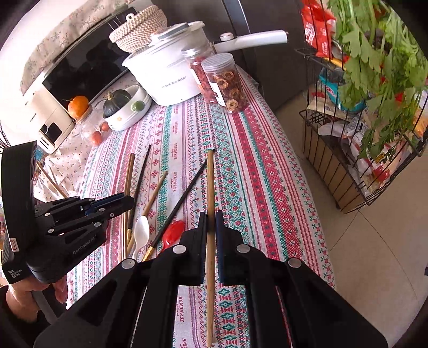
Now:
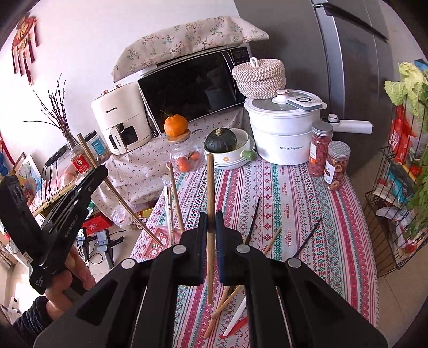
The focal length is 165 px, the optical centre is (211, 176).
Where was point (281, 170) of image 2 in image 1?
[175, 109]
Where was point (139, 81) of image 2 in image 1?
[43, 82]
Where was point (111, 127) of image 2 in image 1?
[38, 131]
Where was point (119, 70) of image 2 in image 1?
[24, 83]
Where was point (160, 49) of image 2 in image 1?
[51, 48]
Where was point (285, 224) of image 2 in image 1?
[172, 167]
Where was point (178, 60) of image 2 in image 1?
[70, 49]
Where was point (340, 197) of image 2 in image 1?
[245, 118]
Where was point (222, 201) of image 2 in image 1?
[121, 160]
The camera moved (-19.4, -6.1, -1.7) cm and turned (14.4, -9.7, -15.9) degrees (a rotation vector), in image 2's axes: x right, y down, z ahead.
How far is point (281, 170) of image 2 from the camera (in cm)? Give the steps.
Match in image 1: (175, 109)
Lens distortion: too large to triangulate
Estimated depth ≈ 45.9 cm
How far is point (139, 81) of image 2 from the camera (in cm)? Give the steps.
Match in image 1: (43, 82)
Lens distortion: too large to triangulate
Estimated depth ≈ 48.0 cm
